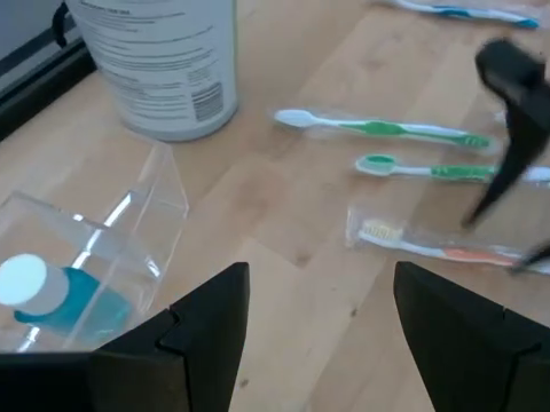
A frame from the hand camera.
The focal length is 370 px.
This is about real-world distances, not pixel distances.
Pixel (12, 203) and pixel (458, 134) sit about 35.7 centimeters from each other.
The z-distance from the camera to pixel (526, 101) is 20.8 centimeters.
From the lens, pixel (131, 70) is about 25.9 centimeters away.
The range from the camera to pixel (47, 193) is 27.9 centimeters.
